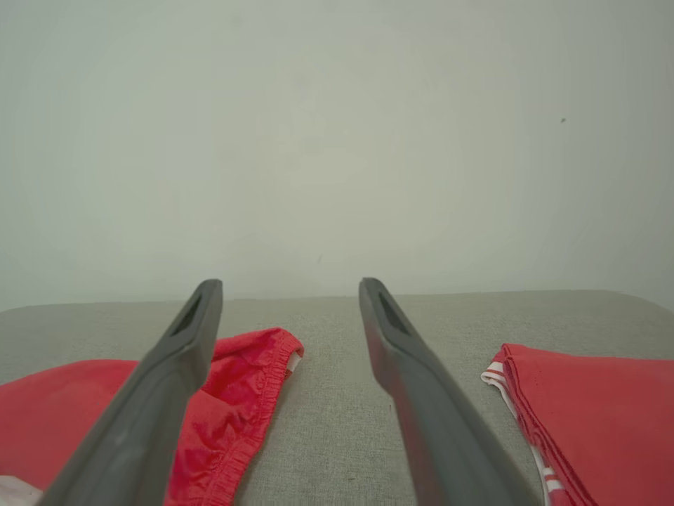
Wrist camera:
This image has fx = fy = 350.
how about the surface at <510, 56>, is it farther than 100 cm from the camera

no

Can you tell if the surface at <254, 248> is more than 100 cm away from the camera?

no

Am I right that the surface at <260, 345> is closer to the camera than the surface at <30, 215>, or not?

yes

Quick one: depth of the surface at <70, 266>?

Approximately 69.5 cm.

